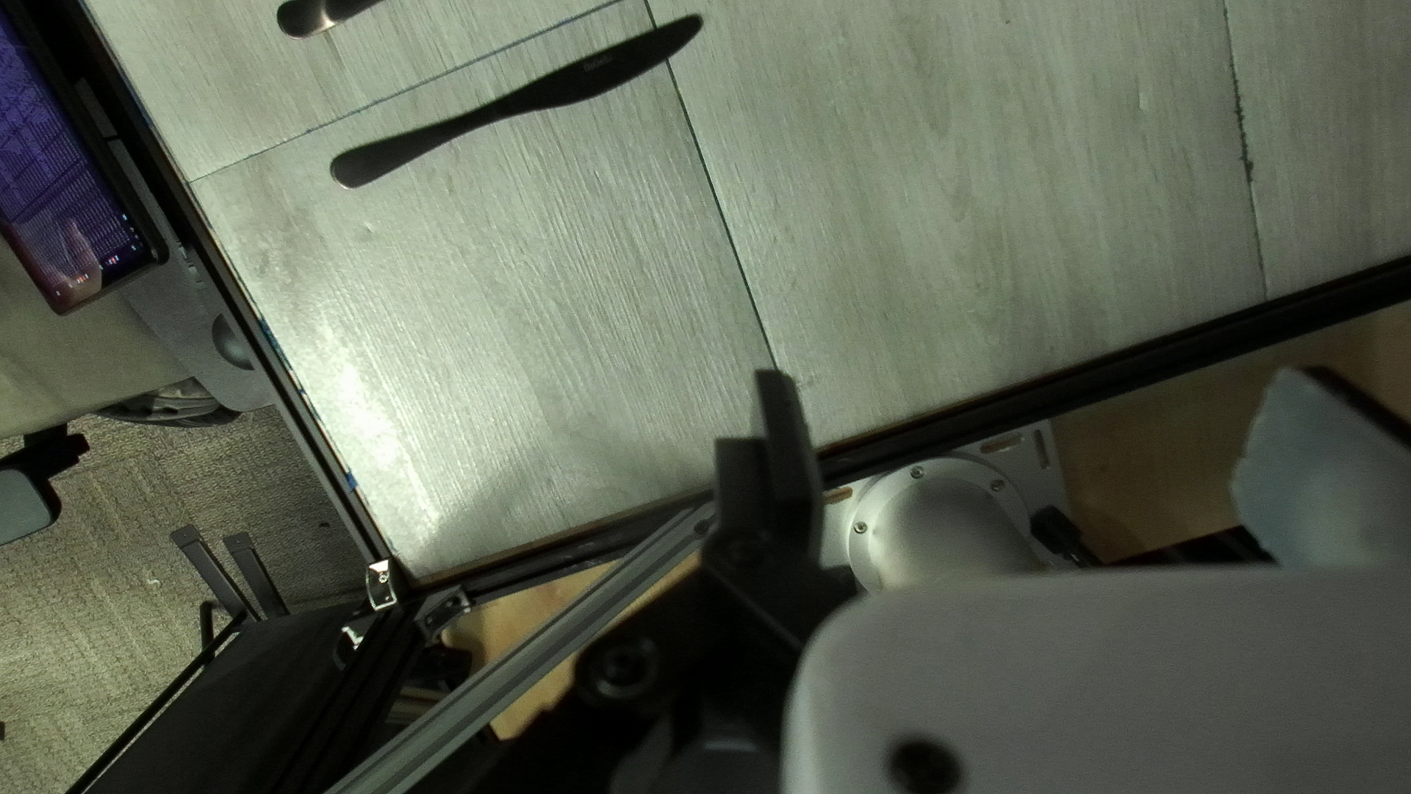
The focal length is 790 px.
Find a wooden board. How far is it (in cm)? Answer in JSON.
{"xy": [502, 298], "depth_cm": 51.3}
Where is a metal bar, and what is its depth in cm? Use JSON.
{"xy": [237, 541], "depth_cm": 161.2}
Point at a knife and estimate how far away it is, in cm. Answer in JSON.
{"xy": [610, 67], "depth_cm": 46.3}
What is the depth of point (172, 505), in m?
1.594
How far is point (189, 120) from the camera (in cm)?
47.9
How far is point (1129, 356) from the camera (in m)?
0.512
